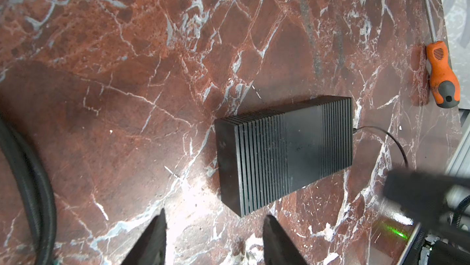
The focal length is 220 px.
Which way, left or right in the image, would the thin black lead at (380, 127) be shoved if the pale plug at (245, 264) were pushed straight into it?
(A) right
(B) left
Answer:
(A)
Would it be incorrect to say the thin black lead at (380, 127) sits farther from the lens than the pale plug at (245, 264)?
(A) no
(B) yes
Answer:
(A)
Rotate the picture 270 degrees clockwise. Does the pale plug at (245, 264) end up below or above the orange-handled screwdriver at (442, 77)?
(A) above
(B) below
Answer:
(B)
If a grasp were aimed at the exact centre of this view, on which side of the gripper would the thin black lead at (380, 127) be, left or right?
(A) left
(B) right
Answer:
(B)
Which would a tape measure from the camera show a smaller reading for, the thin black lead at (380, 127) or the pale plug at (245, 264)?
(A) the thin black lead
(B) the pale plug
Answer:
(B)
